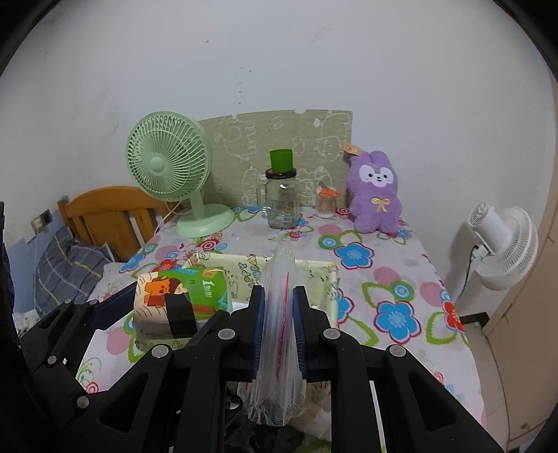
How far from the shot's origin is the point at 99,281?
0.658 m

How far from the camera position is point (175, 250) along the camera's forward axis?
0.476 m

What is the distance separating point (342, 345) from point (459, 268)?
0.942m

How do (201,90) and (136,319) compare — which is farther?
(201,90)

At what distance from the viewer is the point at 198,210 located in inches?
21.69

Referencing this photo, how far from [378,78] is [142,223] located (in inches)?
36.82

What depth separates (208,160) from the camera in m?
0.408

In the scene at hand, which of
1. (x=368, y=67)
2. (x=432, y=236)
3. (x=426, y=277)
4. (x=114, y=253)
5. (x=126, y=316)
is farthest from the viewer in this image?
(x=114, y=253)

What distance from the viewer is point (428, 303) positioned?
0.932 ft

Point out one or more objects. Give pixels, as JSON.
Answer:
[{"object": "clear plastic zip bag", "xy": [279, 348]}]

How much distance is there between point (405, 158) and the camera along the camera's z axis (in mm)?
502

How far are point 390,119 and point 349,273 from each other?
430 millimetres

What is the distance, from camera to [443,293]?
0.294 metres

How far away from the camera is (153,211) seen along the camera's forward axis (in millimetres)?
713

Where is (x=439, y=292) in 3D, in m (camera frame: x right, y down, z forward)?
(0.294, 0.097, 0.299)

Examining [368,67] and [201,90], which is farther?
[201,90]

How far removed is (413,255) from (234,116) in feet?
1.875

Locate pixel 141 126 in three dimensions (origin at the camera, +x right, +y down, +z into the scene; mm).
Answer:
(-287, -239, 342)
